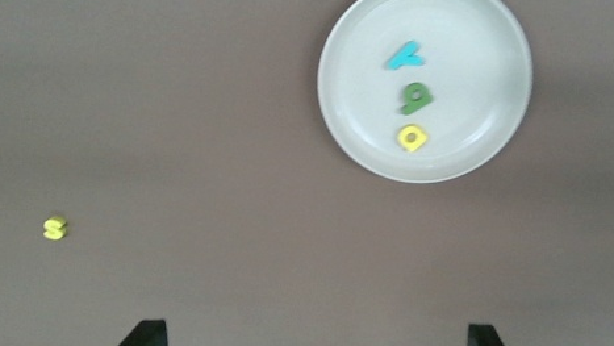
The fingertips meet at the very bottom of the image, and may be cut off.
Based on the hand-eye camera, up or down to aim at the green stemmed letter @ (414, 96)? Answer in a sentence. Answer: In the gripper's camera frame, the direction toward the green stemmed letter @ (414, 96) is up.
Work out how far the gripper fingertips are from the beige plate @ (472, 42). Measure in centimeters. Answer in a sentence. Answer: The beige plate @ (472, 42) sits 37.5 centimetres from the gripper's fingertips.
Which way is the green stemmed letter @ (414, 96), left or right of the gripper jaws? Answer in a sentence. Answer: To line up with the green stemmed letter @ (414, 96), the gripper must shift right.
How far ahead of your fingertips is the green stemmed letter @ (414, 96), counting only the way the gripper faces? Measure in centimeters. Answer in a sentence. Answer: Projected onto the approach axis, the distance from the fingertips to the green stemmed letter @ (414, 96) comes to 34.6 centimetres.
